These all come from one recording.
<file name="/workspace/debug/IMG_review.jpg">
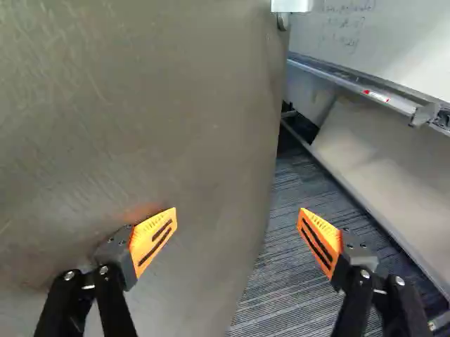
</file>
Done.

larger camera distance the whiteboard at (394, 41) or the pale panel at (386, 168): The pale panel.
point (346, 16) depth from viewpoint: 31.5 inches.
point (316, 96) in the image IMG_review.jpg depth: 61.2 inches.
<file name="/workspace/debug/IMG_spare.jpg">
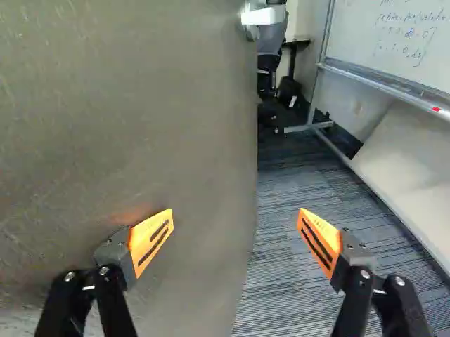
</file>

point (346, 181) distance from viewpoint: 50.5 inches.
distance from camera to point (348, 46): 43.0 inches.
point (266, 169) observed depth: 57.9 inches.
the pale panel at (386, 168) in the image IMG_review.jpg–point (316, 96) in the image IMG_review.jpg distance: 37.2 inches.
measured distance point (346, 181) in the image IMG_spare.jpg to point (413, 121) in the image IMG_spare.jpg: 20.7 inches.
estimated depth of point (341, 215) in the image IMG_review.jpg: 42.0 inches.
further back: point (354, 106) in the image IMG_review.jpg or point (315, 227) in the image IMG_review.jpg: Point (354, 106) in the image IMG_review.jpg.
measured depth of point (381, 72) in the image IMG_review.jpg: 28.2 inches.
